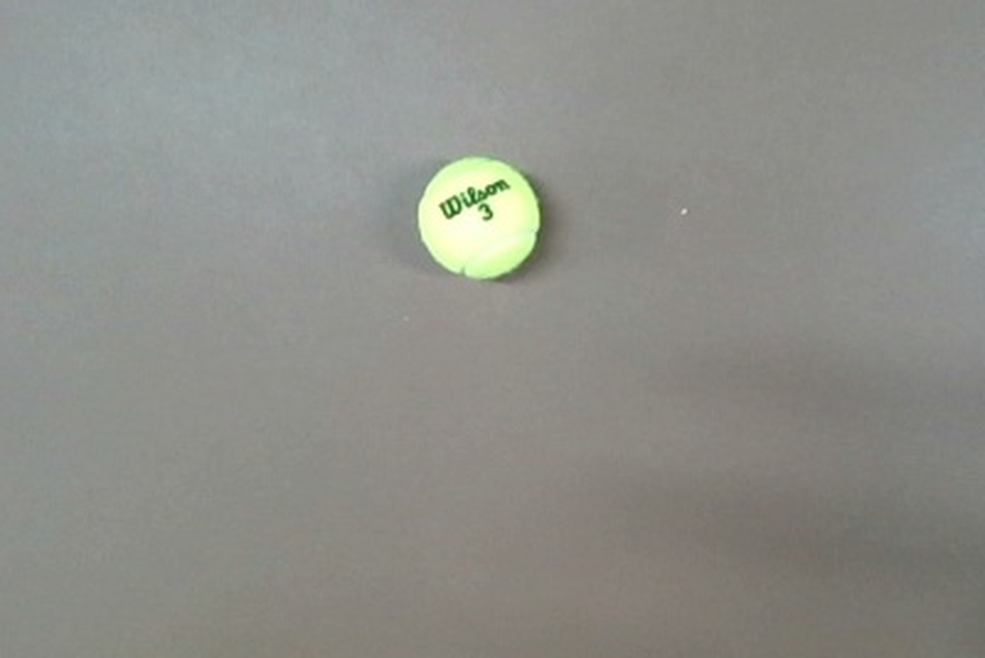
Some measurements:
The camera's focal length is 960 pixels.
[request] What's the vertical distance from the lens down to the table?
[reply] 59.1 cm
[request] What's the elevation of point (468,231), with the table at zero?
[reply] 6.0 cm
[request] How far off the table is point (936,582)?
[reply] 0.0 cm
